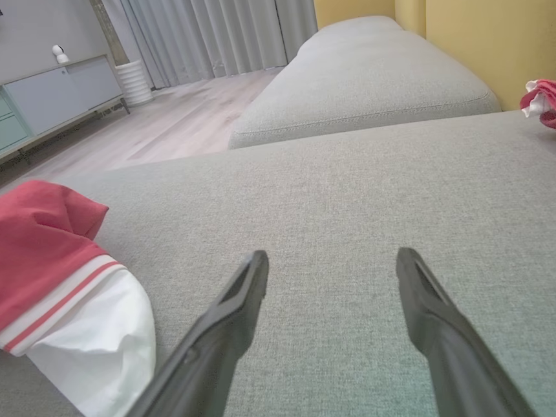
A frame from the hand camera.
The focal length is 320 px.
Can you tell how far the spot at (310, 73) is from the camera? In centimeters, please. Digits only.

88.9

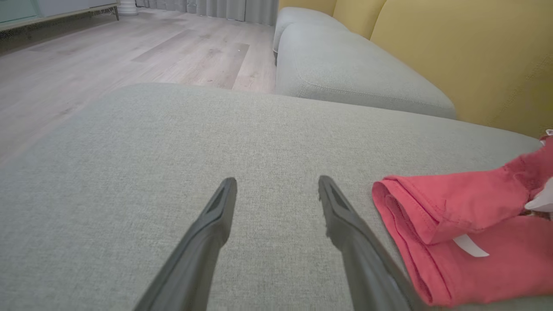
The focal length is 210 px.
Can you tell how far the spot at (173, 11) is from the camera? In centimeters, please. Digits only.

316.8

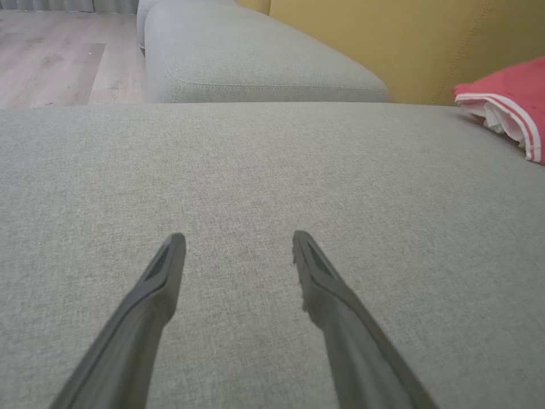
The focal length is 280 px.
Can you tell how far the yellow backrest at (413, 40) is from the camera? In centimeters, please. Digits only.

71.4

